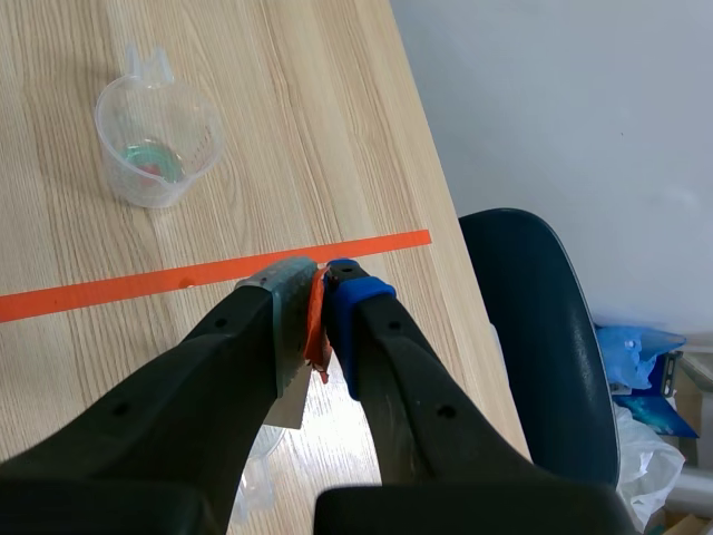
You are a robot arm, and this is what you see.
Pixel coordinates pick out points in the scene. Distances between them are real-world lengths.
Prompt: From the spot at pixel (489, 356), how far is the spot at pixel (109, 94)? Roughly is fine. Write numbers in words.
Response: Fifty-two centimetres.

Prompt: Of the spot at pixel (22, 220) and the spot at pixel (241, 41), is the latter farther from the camera?
Response: Yes.

Prompt: how far away is the spot at pixel (109, 94) from the camera in this shot
Roughly is fine. Write numbers in words.
Response: Thirty-two centimetres.

